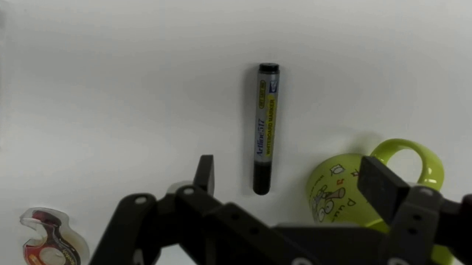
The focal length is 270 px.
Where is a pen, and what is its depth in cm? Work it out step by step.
Position in the image: (266, 125)
Edge pixels: (255, 128), (275, 129)
Apparent size = √((275 - 255)² + (129 - 128)²) = 20 px
Real size ≈ 1.8 cm
Distance = focal length · real size / apparent size = 270 · 1.8 / 20 = 24.3 cm
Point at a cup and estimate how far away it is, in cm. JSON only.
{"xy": [339, 184], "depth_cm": 23.0}
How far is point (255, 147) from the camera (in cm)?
25.1
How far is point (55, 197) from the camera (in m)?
0.29
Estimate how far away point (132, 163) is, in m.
0.28
